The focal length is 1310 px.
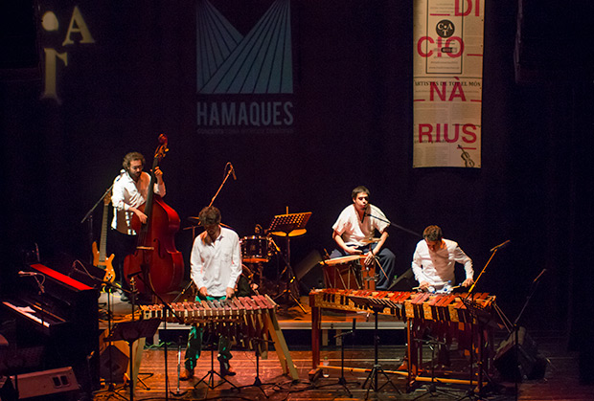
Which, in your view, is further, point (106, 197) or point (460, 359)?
point (106, 197)

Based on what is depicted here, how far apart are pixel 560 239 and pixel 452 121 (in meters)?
2.02

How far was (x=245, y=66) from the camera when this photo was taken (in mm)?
17016

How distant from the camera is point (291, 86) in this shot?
672 inches

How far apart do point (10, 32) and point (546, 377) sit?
607 cm

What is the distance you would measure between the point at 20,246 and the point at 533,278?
6592mm

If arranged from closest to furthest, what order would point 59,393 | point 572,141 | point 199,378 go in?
1. point 59,393
2. point 199,378
3. point 572,141

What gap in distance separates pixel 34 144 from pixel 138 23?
2045 millimetres

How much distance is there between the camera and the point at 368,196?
51.3ft

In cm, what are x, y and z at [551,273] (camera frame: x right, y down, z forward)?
(322, 92, 1664)

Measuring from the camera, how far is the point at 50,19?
55.5ft

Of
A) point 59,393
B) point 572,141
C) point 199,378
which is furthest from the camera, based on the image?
point 572,141

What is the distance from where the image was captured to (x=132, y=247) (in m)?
15.2

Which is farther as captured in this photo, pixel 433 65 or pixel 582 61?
pixel 433 65

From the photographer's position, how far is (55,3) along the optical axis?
55.3 feet

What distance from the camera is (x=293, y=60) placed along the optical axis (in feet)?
55.7

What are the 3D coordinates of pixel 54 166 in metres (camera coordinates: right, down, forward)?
(-3.14, -0.45, 16.97)

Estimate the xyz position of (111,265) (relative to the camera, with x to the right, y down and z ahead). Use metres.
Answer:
(-2.38, 0.84, 16.91)

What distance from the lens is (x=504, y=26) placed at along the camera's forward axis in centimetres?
1659

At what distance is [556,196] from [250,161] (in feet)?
13.1

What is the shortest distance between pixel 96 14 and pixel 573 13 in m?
6.41

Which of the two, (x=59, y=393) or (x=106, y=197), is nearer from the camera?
(x=59, y=393)

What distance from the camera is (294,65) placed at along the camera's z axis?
16984 millimetres
